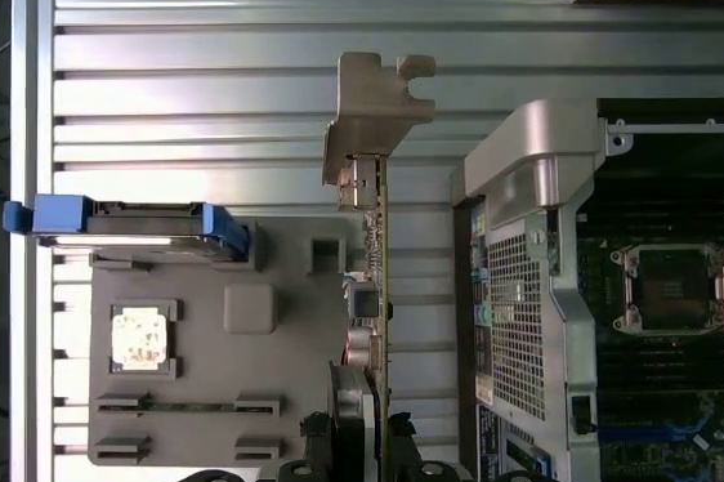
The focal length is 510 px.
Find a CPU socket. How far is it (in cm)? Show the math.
Pixel: (673, 280)
Edges: (625, 291), (722, 288)
Size in the image = sqrt((722 - 625)^2 + (291 - 288)^2) = 97 px
True size ≈ 8.2 cm
Depth = focal length * true size / size in the image = 510 * 8.2 / 97 = 43.1 cm
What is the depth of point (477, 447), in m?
0.411
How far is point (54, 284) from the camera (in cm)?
43.1
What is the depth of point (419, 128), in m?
0.438
